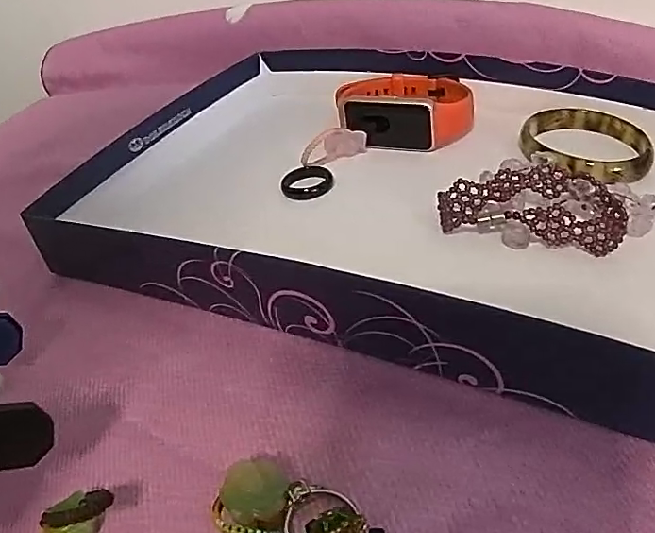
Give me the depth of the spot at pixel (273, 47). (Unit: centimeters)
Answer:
42.6cm
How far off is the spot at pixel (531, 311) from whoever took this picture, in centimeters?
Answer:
17.1cm
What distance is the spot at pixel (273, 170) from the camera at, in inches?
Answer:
10.6in
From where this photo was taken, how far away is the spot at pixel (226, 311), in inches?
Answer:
7.5in
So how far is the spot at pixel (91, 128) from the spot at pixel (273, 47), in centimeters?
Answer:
14.7cm
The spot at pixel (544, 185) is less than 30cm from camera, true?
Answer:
yep
